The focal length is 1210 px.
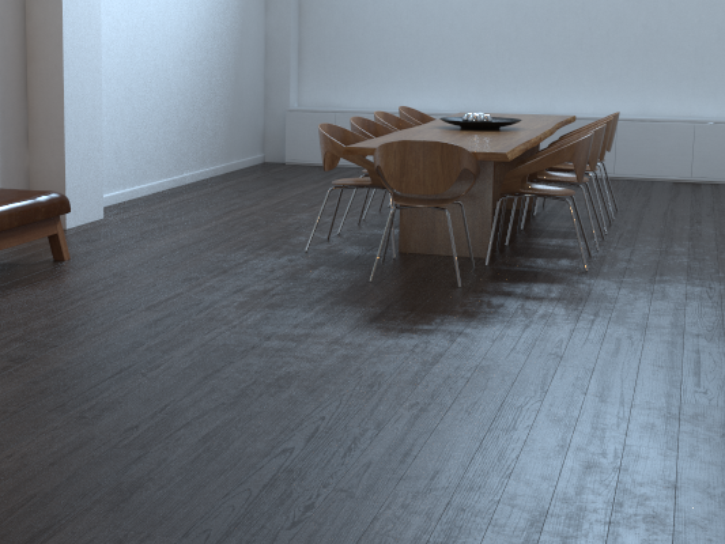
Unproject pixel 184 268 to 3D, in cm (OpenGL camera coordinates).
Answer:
(-109, 2, -731)

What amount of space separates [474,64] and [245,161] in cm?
268

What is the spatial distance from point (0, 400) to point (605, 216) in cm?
634

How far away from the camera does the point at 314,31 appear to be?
44.5 ft

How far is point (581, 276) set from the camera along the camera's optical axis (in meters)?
7.38

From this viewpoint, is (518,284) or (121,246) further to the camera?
(121,246)

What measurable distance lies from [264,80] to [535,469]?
9980 mm

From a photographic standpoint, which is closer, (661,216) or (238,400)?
(238,400)

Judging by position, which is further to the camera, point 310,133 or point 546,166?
point 310,133

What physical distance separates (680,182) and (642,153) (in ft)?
1.56

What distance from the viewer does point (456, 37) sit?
13.2 meters

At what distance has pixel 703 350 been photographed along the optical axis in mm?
5710

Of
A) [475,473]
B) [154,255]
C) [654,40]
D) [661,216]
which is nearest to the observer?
[475,473]

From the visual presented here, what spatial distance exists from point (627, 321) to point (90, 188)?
4.45m

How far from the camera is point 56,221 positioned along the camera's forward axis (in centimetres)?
739

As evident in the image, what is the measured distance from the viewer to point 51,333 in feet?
18.4

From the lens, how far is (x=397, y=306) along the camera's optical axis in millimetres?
6425

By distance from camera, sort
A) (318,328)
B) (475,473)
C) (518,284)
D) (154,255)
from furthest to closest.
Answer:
(154,255) → (518,284) → (318,328) → (475,473)

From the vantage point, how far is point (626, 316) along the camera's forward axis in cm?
636

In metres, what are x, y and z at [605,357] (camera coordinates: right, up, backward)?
(1.08, -0.38, -5.53)

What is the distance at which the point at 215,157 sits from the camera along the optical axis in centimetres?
1223

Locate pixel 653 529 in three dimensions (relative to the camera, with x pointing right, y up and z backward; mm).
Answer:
(833, -742, -3611)

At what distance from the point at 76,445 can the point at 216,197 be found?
6.57 metres
